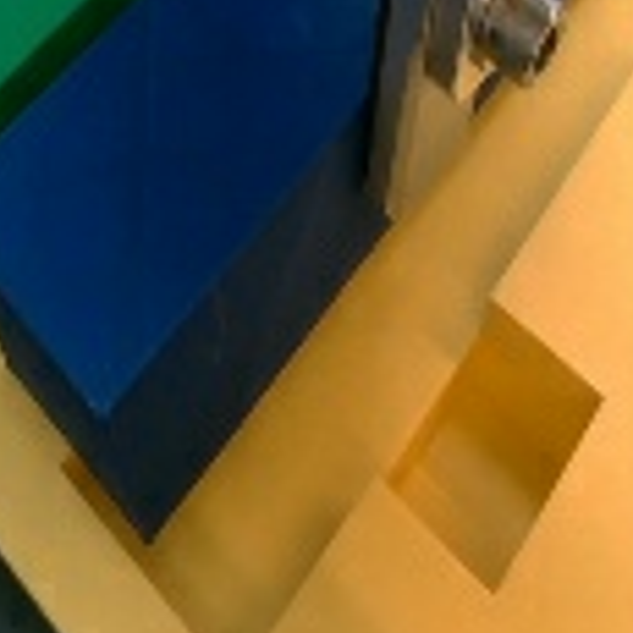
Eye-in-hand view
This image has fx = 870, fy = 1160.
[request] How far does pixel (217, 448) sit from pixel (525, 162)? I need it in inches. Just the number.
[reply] 3.2
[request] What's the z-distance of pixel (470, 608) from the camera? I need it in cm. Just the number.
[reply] 13.4
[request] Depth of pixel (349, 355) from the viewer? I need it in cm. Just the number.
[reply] 16.2
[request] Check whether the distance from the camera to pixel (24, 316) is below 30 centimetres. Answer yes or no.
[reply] yes
